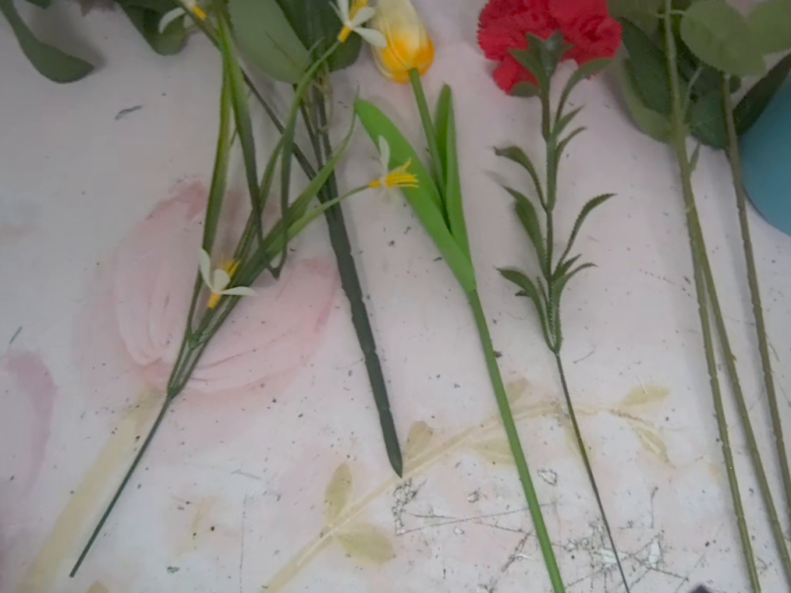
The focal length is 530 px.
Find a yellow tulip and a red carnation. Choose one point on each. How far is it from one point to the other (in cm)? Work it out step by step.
Yellow tulip: pixel (407, 52), depth ~ 27.9 cm
Red carnation: pixel (563, 3), depth ~ 26.5 cm
Offset in the image plane ~ 8.2 cm
Depth offset = 27.9 - 26.5 = 1.4 cm
Total distance = sqrt(offset in the image plane**2 + depth offset**2) = sqrt(8.2**2 + 1.4**2) = 8.3 cm
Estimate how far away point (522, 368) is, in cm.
28.5
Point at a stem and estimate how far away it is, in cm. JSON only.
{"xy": [491, 357], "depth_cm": 27.8}
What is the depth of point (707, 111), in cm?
30.0
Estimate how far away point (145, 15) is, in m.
0.274
